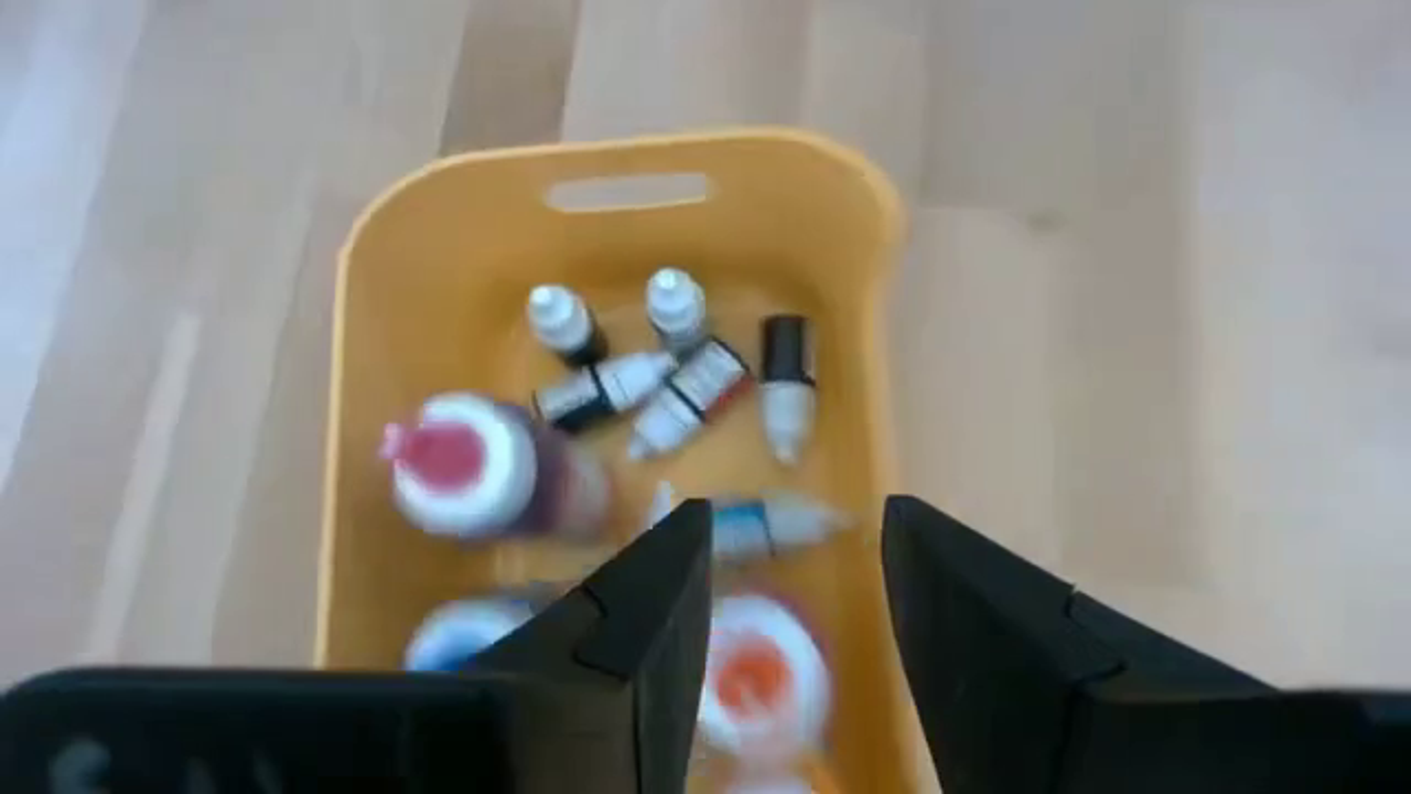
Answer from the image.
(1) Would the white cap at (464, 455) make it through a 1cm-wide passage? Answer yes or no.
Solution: no
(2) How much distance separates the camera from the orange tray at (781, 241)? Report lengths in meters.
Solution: 0.218m
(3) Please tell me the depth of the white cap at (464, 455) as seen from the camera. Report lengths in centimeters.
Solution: 13.7cm
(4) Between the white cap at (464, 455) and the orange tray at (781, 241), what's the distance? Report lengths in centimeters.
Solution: 12.2cm
